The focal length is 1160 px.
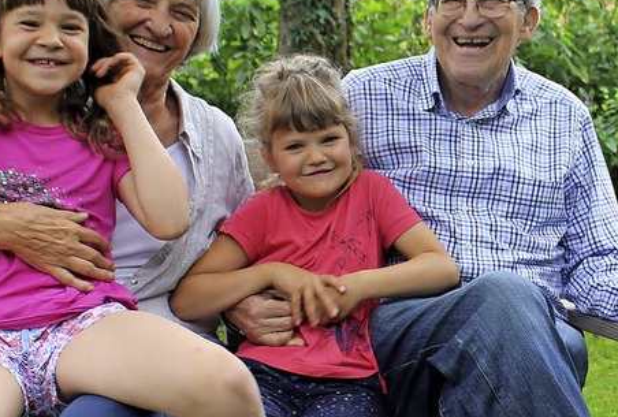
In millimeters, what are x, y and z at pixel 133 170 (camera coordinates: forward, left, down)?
(2475, 378, -82)

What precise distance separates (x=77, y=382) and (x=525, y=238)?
4.37 feet

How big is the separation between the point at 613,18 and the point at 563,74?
80 cm

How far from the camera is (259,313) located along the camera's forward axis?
270cm

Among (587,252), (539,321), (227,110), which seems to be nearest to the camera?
(539,321)

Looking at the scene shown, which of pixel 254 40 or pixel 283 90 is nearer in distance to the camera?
pixel 283 90

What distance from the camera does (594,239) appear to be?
307 cm

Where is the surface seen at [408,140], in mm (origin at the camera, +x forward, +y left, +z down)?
(3093, -264, -182)

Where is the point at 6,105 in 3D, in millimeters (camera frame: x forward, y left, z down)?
(2473, 653, -221)

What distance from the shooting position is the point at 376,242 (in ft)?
9.23

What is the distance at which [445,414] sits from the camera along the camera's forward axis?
251 cm

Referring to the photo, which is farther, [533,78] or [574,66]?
[574,66]

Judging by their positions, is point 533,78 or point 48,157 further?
point 533,78

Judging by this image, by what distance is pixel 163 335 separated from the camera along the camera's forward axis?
223 cm

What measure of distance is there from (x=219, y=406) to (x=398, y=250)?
2.88ft

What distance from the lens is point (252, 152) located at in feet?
9.79

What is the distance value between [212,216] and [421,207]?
56cm

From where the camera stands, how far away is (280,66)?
291 centimetres

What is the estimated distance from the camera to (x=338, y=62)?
452 centimetres

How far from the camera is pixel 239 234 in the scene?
9.18 feet

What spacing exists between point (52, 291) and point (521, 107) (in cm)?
143

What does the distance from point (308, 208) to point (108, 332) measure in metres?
0.76

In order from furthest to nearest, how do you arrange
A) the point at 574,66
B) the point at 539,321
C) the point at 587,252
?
1. the point at 574,66
2. the point at 587,252
3. the point at 539,321
